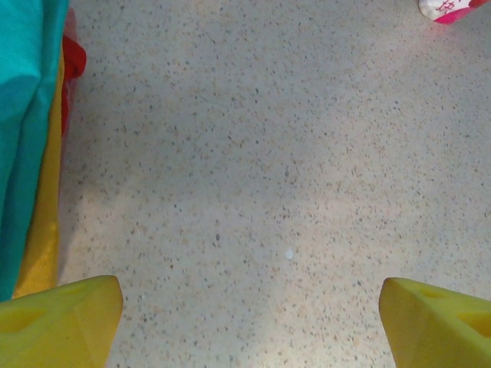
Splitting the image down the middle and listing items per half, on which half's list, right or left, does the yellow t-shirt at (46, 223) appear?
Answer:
Left.
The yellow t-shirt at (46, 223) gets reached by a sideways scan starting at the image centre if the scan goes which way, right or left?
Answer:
Left.
